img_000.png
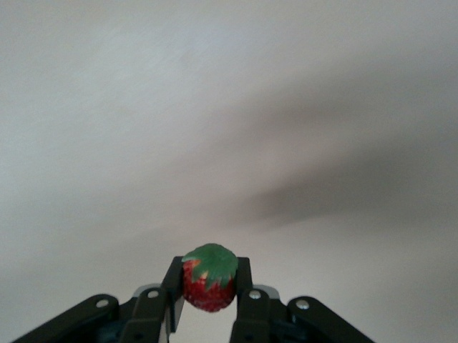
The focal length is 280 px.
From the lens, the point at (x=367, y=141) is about 22.4 cm away.
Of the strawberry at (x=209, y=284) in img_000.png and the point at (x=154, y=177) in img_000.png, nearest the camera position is the strawberry at (x=209, y=284) in img_000.png.
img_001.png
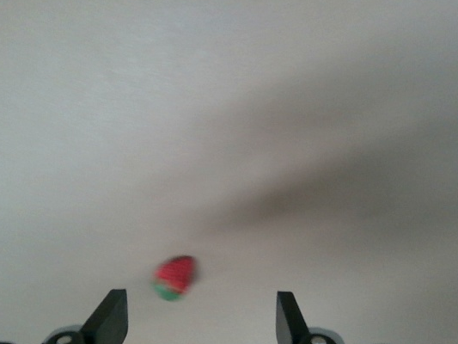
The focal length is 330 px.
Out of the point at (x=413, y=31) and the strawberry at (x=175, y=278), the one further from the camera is the strawberry at (x=175, y=278).
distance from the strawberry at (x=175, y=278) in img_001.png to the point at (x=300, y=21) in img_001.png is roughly 23.4 cm
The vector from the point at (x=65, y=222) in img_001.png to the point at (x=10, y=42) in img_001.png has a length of 15.0 cm.
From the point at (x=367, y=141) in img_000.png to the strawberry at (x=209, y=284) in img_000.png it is 17.2 cm.
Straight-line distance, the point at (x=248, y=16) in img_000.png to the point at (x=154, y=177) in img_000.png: 15.4 cm.
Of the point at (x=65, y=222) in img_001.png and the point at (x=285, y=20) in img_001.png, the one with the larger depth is the point at (x=65, y=222) in img_001.png.
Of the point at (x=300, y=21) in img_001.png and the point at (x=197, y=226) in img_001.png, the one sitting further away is the point at (x=197, y=226) in img_001.png.
